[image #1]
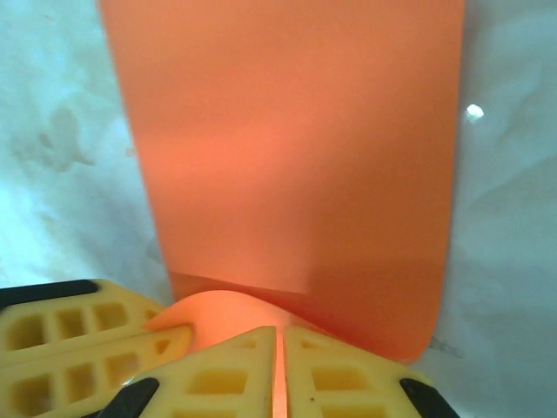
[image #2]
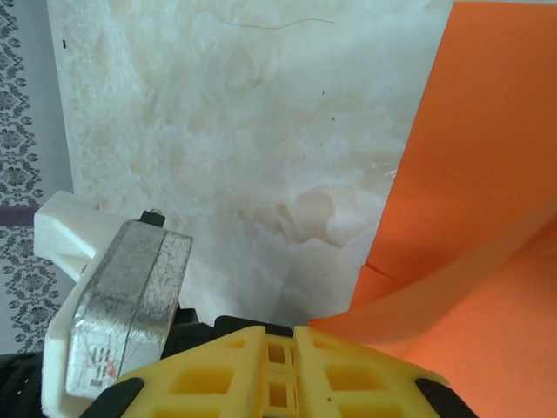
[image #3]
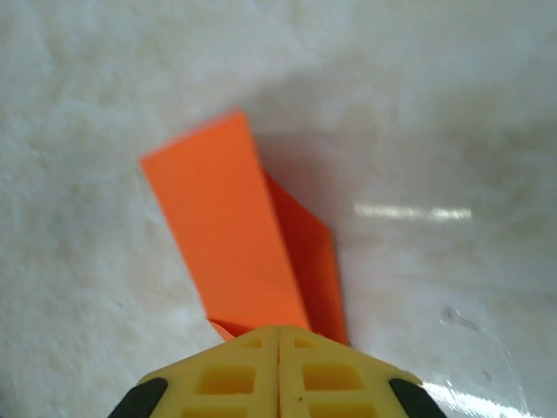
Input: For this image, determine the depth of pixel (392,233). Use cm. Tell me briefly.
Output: Around 15.0 centimeters.
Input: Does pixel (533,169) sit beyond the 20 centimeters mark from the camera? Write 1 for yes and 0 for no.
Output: 0
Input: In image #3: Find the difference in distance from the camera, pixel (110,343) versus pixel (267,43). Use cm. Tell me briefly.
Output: Just about 8.4 centimeters.
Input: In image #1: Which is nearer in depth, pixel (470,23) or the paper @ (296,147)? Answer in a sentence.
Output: Pixel (470,23) is nearer the lens.
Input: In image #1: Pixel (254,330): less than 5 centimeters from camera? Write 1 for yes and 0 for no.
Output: 0
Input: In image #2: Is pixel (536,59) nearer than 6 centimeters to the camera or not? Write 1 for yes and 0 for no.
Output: 0
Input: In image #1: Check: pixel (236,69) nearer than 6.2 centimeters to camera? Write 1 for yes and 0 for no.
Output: 0
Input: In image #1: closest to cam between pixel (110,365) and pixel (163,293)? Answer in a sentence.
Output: Pretty sure it's pixel (110,365).
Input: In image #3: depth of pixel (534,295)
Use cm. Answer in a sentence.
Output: I'd say 12.3 centimeters.
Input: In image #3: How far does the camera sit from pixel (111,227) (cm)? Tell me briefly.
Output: About 26.3 centimeters from the camera.
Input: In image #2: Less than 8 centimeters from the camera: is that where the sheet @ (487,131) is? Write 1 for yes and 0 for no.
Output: 0
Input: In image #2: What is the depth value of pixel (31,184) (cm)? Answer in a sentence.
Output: The depth is 53.9 centimeters.
